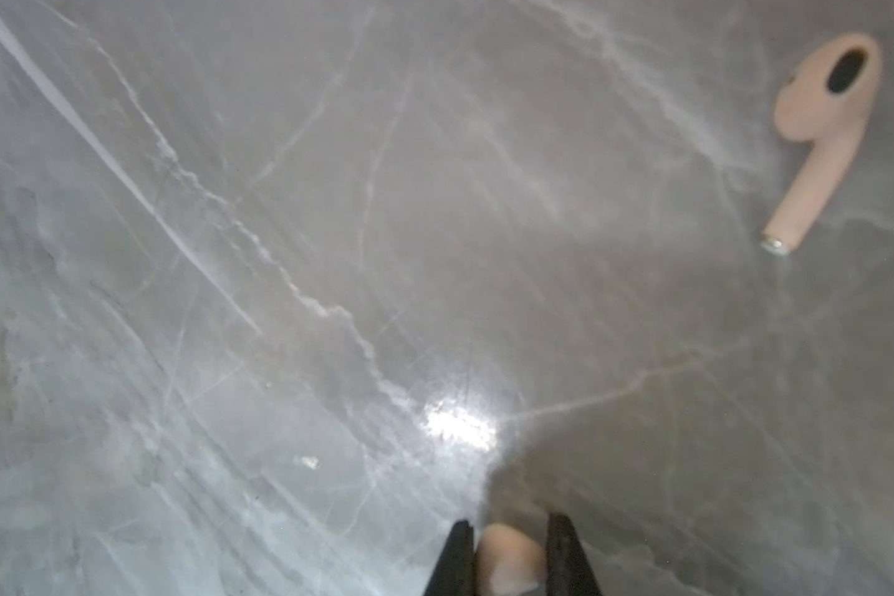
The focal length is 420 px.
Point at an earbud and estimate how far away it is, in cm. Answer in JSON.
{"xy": [825, 96], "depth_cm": 6.4}
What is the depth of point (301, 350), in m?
0.11
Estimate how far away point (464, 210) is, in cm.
9.6
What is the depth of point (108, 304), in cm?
12.7
